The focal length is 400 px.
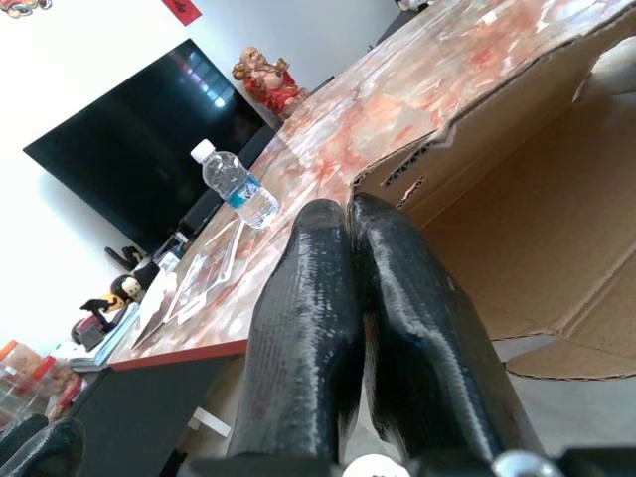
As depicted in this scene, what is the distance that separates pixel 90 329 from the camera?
1143 millimetres

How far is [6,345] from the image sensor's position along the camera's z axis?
1.114 metres

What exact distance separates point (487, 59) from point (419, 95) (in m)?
0.084

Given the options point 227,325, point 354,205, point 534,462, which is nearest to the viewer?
point 534,462

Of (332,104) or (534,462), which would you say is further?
(332,104)

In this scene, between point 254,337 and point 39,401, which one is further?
point 39,401

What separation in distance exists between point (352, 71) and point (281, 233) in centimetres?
54.9

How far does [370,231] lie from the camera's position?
2.82 inches

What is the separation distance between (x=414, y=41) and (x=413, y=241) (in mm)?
731

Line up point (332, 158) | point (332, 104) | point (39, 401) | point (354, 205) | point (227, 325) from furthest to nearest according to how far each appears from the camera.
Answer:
point (39, 401) > point (332, 104) > point (332, 158) > point (227, 325) > point (354, 205)

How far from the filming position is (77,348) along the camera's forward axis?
1.197 meters

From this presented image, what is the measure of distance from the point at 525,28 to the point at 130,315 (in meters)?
1.154

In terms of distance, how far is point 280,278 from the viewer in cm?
6.5

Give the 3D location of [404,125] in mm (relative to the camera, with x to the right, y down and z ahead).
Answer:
(98, -119, 447)

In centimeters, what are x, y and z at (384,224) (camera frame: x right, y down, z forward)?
(1.2, -0.1, 7.2)

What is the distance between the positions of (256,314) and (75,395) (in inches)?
49.55

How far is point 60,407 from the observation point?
3.343ft

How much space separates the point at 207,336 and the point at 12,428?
241 mm

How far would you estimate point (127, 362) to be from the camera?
57.6 centimetres

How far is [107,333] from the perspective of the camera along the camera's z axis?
3.667 ft

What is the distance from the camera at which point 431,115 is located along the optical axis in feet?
1.359

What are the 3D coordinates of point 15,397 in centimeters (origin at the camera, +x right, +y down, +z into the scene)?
(-79.4, 43.9, 104.9)

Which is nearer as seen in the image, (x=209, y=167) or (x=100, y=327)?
(x=209, y=167)
